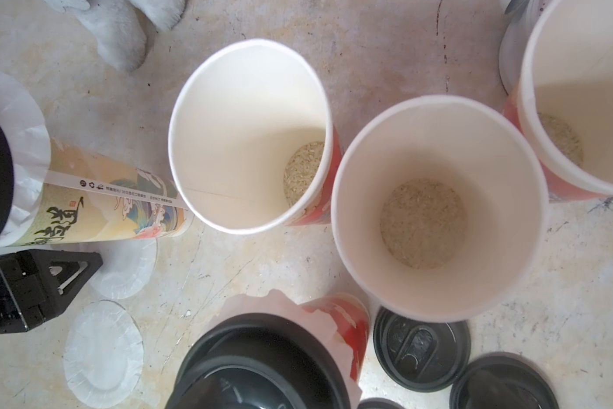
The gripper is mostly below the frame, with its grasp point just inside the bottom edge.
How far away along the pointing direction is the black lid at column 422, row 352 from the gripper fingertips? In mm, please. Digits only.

134

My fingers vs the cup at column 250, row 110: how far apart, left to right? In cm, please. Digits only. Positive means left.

6.0

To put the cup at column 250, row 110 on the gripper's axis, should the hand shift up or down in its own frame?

up

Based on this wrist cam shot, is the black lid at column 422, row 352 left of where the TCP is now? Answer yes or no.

no

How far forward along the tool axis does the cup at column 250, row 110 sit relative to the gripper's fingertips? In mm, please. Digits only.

135

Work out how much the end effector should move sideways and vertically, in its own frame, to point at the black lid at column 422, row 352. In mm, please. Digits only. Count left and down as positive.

(-72, 123)

